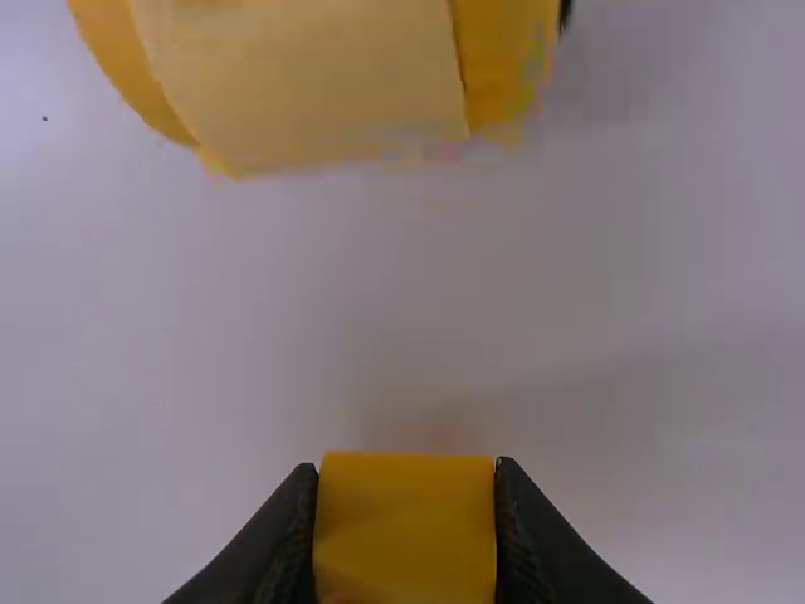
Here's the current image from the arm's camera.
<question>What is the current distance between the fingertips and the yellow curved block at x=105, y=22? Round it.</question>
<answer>The fingertips are 3 inches from the yellow curved block at x=105, y=22.</answer>
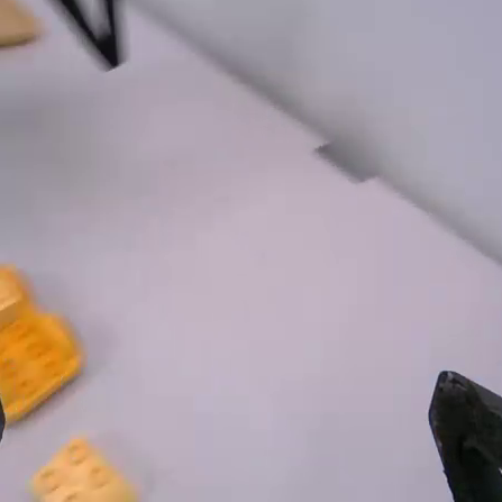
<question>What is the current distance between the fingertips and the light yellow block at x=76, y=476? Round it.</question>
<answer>The fingertips are 6 inches from the light yellow block at x=76, y=476.</answer>
